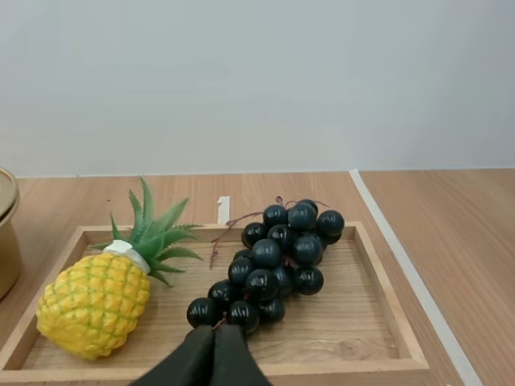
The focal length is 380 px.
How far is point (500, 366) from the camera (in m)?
0.254
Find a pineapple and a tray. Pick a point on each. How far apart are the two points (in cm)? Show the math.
Pineapple: pixel (89, 309), depth ~ 21.6 cm
Tray: pixel (344, 342), depth ~ 25.8 cm
Difference in the image plane ~ 15.8 cm
Depth difference = 25.8 - 21.6 = 4.2 cm
Total distance = sqrt(difference in the image plane**2 + depth difference**2) = sqrt(15.8**2 + 4.2**2) = 16.3 cm
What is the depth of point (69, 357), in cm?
24.8
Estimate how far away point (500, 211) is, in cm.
41.6
